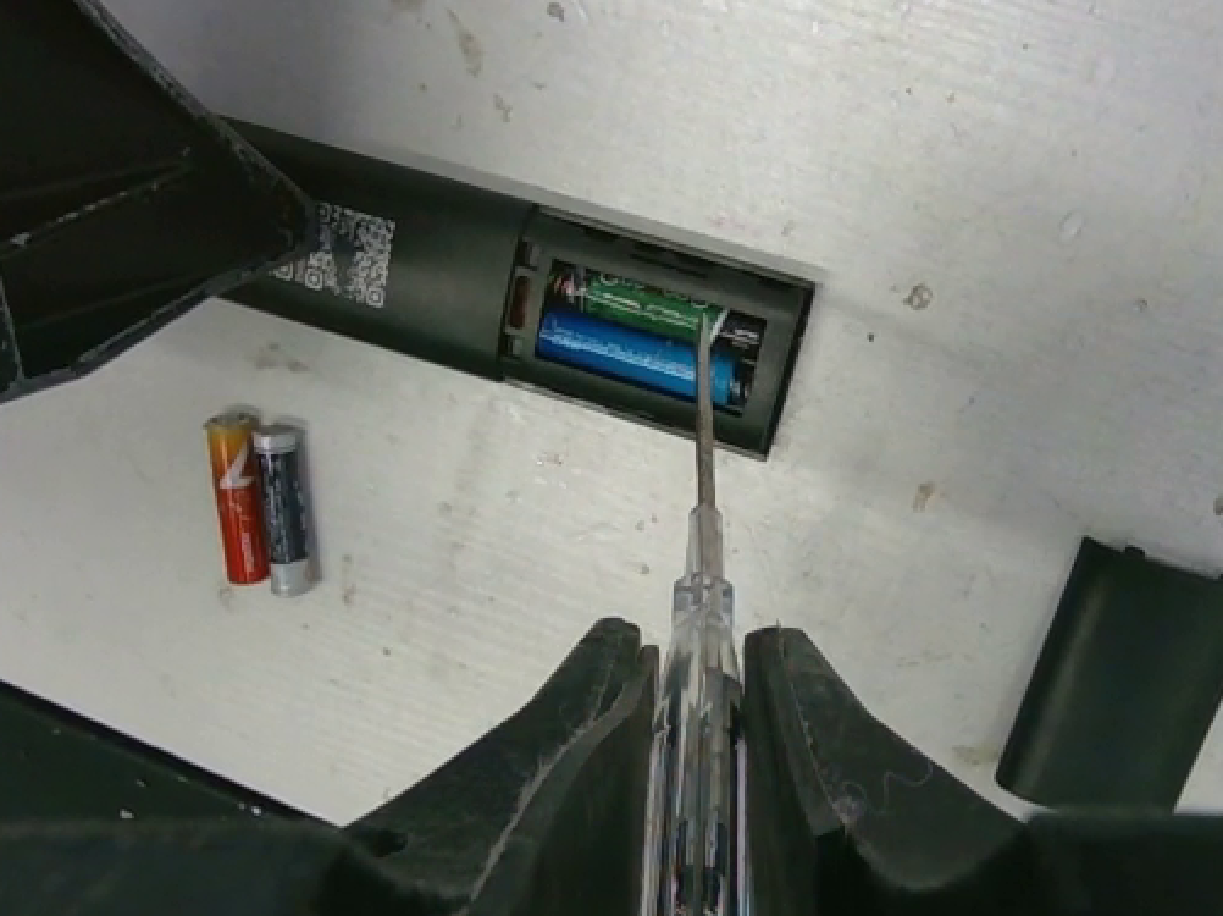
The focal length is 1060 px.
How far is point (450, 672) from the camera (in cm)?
27.5
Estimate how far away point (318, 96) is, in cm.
23.2
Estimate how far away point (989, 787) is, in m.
0.254
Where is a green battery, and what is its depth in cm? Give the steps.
Pixel: (599, 294)
Opposite edges: (551, 280), (759, 341)
Size in the image = √((759 − 551)² + (341 − 280)²) = 217 px
Actual size ≈ 4.6 cm
Distance from the camera = focal length × actual size ÷ size in the image = 1060 × 4.6 ÷ 217 = 22.5 cm
